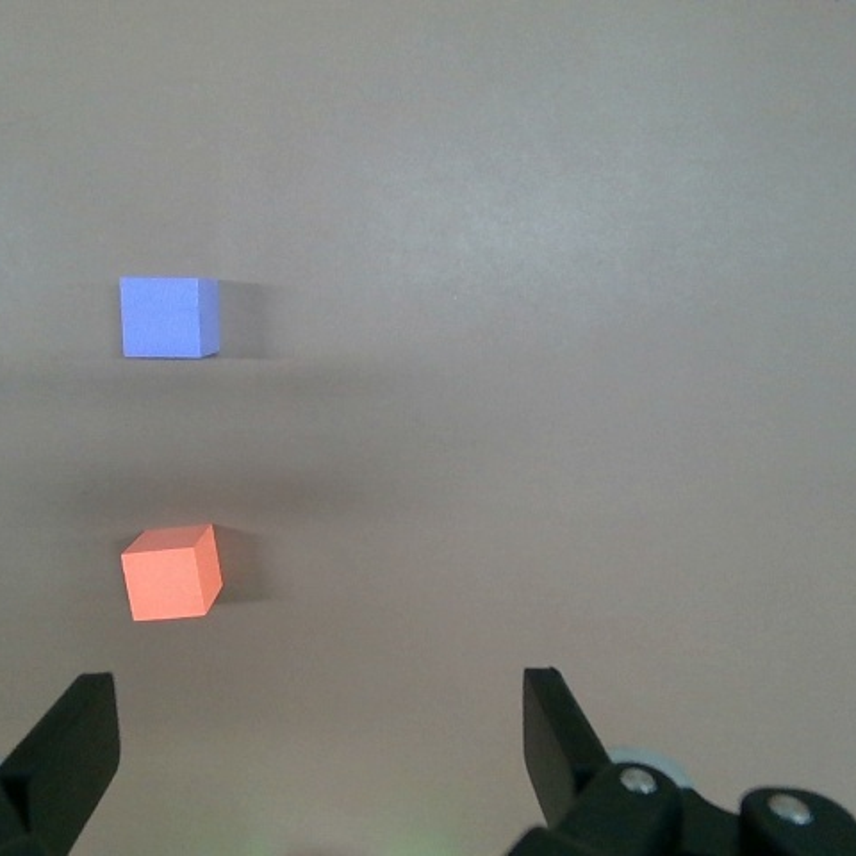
The vertical direction in the picture that takes the orange block seen at <173, 580> to the blue block seen at <170, 312> is up.
For horizontal centring in the image, the orange block seen at <173, 580> has to move to the right.
